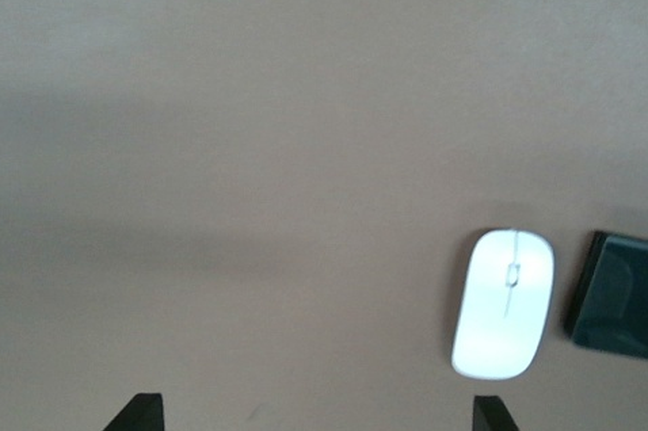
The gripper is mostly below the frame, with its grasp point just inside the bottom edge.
gap fingertips the mouse (centimeters):
21.7
